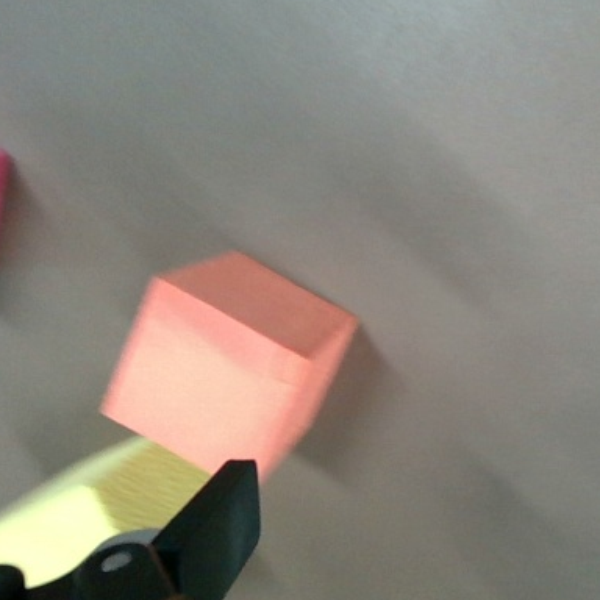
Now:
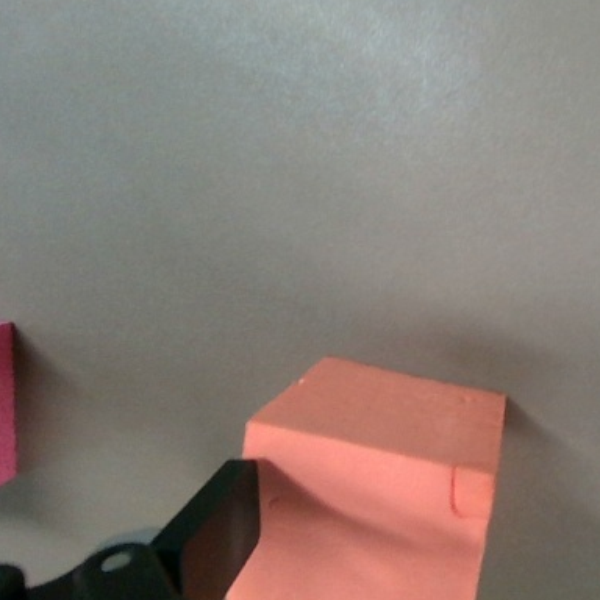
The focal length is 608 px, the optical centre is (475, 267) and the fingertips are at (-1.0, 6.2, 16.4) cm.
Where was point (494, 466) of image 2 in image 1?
[315, 357]
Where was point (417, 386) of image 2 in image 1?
[294, 292]
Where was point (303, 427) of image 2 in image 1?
[197, 294]
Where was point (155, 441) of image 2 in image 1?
[92, 272]
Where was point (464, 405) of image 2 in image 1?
[317, 313]
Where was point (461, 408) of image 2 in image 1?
[314, 314]
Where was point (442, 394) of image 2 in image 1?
[308, 302]
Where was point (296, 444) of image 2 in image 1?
[187, 302]
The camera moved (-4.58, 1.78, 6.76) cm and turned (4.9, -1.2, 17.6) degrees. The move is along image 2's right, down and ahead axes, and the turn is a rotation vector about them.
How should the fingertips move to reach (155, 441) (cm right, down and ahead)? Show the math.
Match in image 1: (92, 272)
Lens distortion: small, but the point shifts too little to triangulate reliably
Depth by eye ≈ 21.5 cm
Right of the camera = (x - centre x) · depth / focal length = (155 - 475) · 21.5 / 608 = -11.3 cm
Down from the camera = (y - centre y) · depth / focal length = (441 - 267) · 21.5 / 608 = 6.2 cm
Offset = (right, down, depth) - fingertips = (-11.3, 6.2, 21.5) - (-1.0, 6.2, 16.4) = (-10.3, 0.0, 5.1) cm
Between the fingers? no
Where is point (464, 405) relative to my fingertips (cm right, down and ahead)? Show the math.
Match in image 1: (317, 313)
Lens distortion: small
With the camera's turn undone = (317, 313) rotated by (-4.9, 1.2, -17.6) degrees = (358, 409)
Disparity in x = 358 - 464 = -106 px
Pixels from centre = 358 - 475 = -117 px
Depth = (focal length · move right - pixels from centre · move ahead) / disparity = (608 · (-4.58) - (-117) · 6.76) / (-106) = (-2784.64 - (-790.92)) / (-106) = -1993.72 / (-106) = 18.8 cm
Right of the camera = (x - centre x) · depth / focal length = (464 - 475) · 18.8 / 608 = -0.3 cm
Down from the camera = (y - centre y) · depth / focal length = (405 - 267) · 18.8 / 608 = 4.3 cm
Offset = (right, down, depth) - fingertips = (-0.3, 4.3, 18.8) - (-1.0, 6.2, 16.4) = (0.7, -1.9, 2.4) cm
Between the fingers? no
